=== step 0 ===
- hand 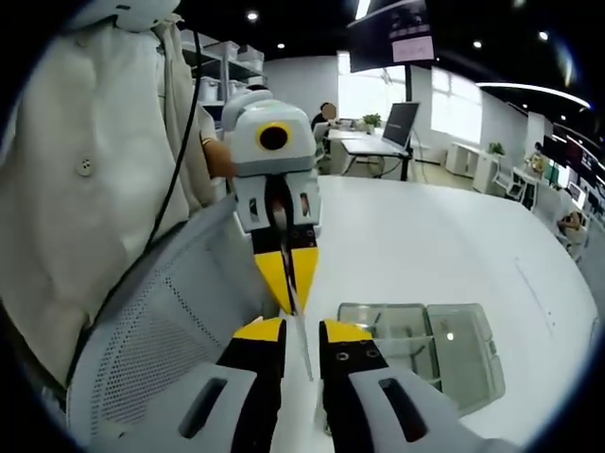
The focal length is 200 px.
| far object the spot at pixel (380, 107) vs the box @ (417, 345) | the spot at pixel (380, 107) |
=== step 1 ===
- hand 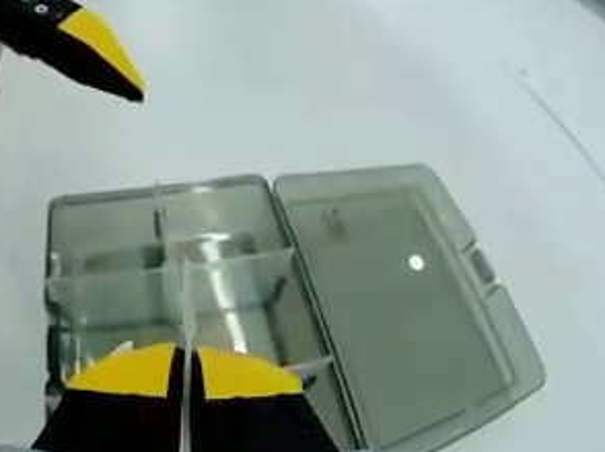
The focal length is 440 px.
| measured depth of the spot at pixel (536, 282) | 28.3 centimeters |
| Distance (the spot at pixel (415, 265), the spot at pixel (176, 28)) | 34.1 centimeters |
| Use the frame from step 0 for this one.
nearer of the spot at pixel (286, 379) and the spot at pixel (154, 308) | the spot at pixel (154, 308) |
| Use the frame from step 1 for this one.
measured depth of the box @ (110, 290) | 18.0 centimeters |
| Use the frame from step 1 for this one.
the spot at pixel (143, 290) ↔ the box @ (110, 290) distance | 1.5 centimeters |
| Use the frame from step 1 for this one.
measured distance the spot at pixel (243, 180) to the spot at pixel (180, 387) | 15.2 centimeters |
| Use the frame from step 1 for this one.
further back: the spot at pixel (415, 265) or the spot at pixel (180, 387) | the spot at pixel (415, 265) |
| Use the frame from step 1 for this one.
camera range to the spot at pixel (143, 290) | 18.9 centimeters |
